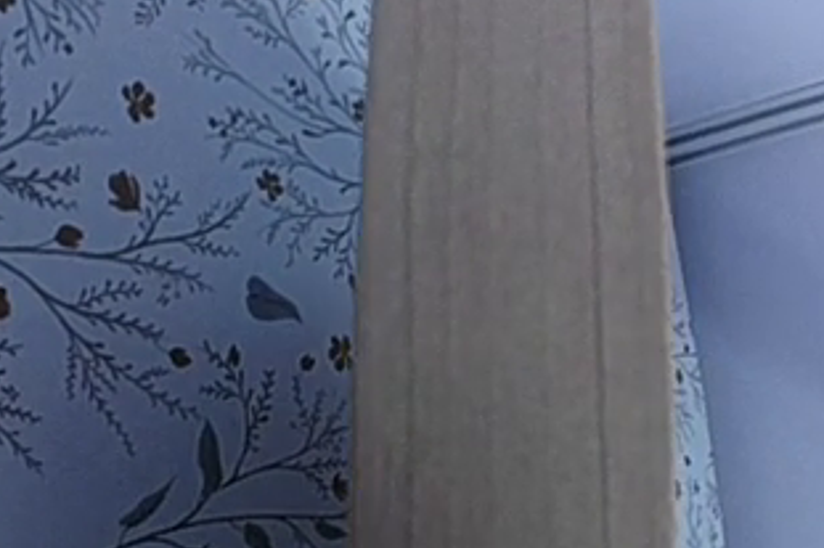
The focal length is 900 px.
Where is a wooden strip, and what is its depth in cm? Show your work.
Location: (515, 520)
Edge pixels: (359, 362), (669, 362)
Size in pixels = 669 − 359 = 310 px
True size ≈ 2.5 cm
Distance from the camera = focal length × true size ÷ size in pixels = 900 × 2.5 ÷ 310 = 7.3 cm
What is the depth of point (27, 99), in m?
0.277
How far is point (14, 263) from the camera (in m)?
0.264
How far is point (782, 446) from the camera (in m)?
0.830
